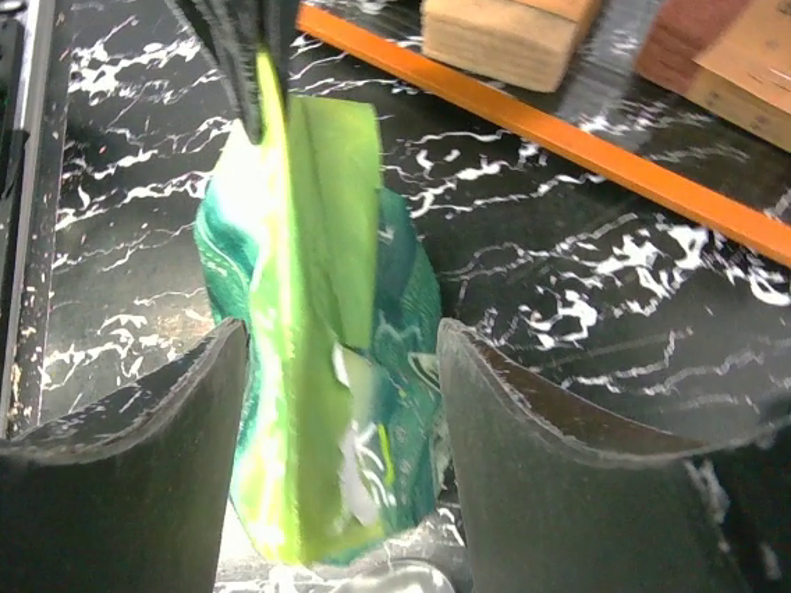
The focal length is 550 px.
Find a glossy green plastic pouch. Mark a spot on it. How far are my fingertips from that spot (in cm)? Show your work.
Where the fingertips would meet: pixel (344, 336), depth ≈ 14.9 cm
Glossy green plastic pouch: pixel (325, 453), depth ≈ 16.8 cm
Ahead = object depth - fingertip depth = 16.8 - 14.9 = 1.9 cm
Right of the fingertips ≈ -0.6 cm
Down from the fingertips ≈ 3.9 cm
Distance = √(ahead² + right² + down²) = √(1.9² + (-0.6)² + 3.9²) = 4.4 cm
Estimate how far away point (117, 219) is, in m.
0.44
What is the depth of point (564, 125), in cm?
36.1
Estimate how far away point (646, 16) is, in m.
0.39
